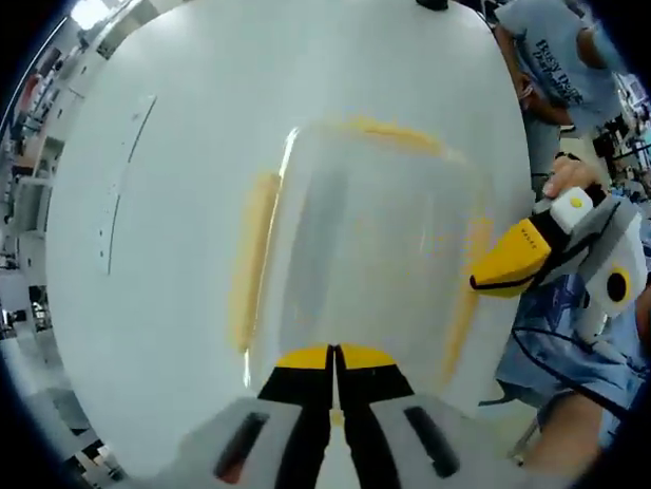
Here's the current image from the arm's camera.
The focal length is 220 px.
From the camera, how far is point (221, 173)? Answer in mm. Roughly is fine. Tell me briefly.
Measured from the camera, point (221, 173) is 232 mm away.
Give the depth of point (409, 187) relative to the camera. Answer in mm. Roughly is fine. Tell me briefly.
The distance from the camera to point (409, 187) is 220 mm.
From where this photo was taken, how far away is point (495, 169)? Answer in mm. Roughly is fine. Tell me briefly.
Measured from the camera, point (495, 169) is 214 mm away.
Give an estimate of the distance between point (278, 169) and point (409, 187). Answer in mm. Roughly is fine. Use a full sentence.
The vector from point (278, 169) to point (409, 187) has a length of 143 mm.
Camera-to-point (317, 264) range? Answer in mm. Roughly is fine. Tell me briefly.
The z-distance from the camera to point (317, 264) is 223 mm.
Tell me the distance from the camera to point (379, 129). Answer in mm. Roughly is fine. Tell me briefly.
Point (379, 129) is at a depth of 223 mm.
